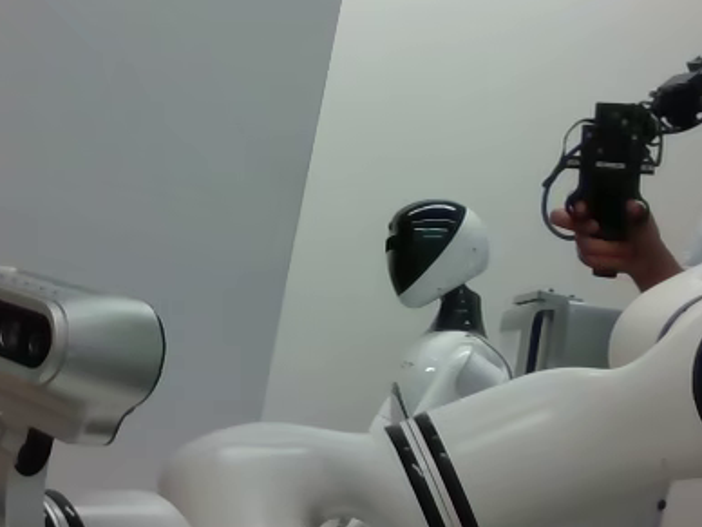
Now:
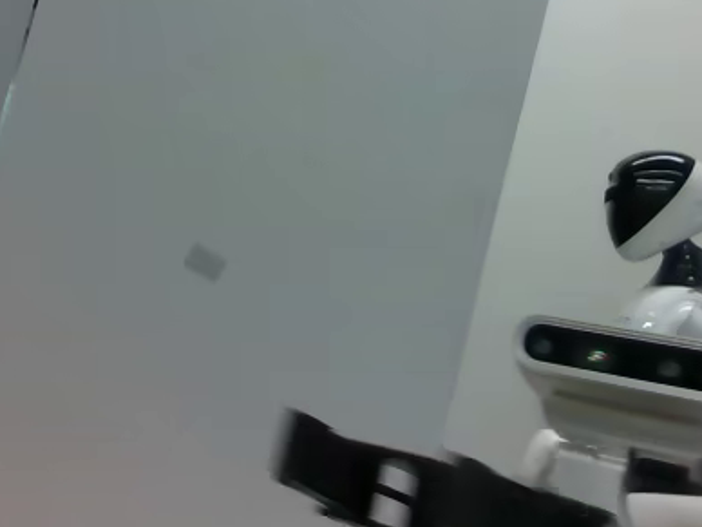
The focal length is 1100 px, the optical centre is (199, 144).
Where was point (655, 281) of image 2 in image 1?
[435, 326]
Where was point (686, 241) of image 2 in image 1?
[461, 286]
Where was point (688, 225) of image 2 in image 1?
[462, 271]
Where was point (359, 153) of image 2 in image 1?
[144, 225]
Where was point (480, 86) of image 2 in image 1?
[265, 154]
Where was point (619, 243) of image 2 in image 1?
[400, 291]
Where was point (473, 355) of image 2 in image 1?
[267, 406]
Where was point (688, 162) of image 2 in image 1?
[459, 210]
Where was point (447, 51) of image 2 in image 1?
[232, 119]
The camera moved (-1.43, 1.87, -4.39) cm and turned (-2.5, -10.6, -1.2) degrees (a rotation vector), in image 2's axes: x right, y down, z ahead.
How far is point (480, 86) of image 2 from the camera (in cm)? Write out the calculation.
Same point in image 1: (265, 154)
Lens distortion: small
Without the rotation = (265, 154) rotated by (2.5, 10.6, 1.2) degrees = (474, 109)
Shift in y = 109 − 86 = 23 px
Pixels from centre = 109 − 144 = -35 px
Depth = (focal length × move down − pixels from centre × move ahead) ÷ shift = (1100 × 1.87 − (-35) × (-4.39)) ÷ 23 = (2057 − 153.65) ÷ 23 = 1903.35 ÷ 23 = 82.8 cm
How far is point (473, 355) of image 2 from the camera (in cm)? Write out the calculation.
Same point in image 1: (267, 406)
Lens distortion: small
Without the rotation = (267, 406) rotated by (2.5, 10.6, 1.2) degrees = (469, 366)
Shift in y = 366 − 355 = 11 px
Pixels from centre = 366 − 144 = 222 px
Depth = (focal length × move down − pixels from centre × move ahead) ÷ shift = (1100 × 1.87 − 222 × (-4.39)) ÷ 11 = (2057 − (-974.58)) ÷ 11 = 3031.58 ÷ 11 = 275.6 cm
